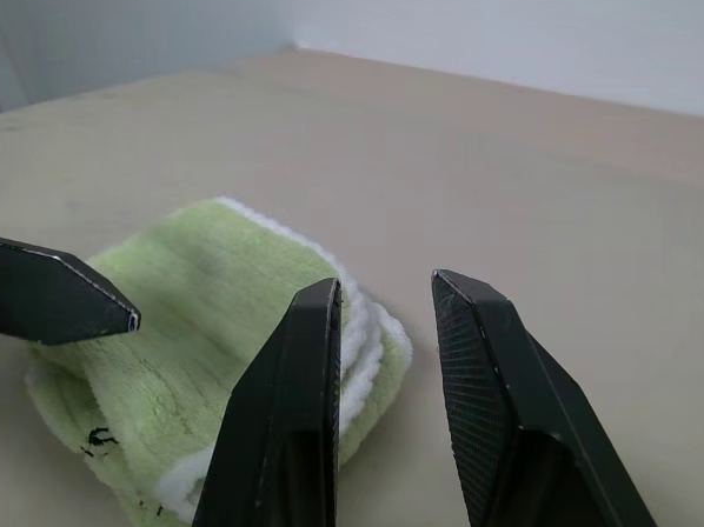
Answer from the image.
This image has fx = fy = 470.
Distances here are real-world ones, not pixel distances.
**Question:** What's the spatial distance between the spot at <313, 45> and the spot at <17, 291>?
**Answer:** about 74.9 cm

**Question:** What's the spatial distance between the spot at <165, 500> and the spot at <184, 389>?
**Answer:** about 3.6 cm

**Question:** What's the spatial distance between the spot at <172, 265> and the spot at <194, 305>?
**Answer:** about 3.3 cm

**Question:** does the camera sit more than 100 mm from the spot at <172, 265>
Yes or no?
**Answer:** yes

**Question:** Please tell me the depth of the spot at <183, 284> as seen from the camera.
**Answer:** about 21.4 cm

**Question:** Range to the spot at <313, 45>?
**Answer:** about 78.6 cm

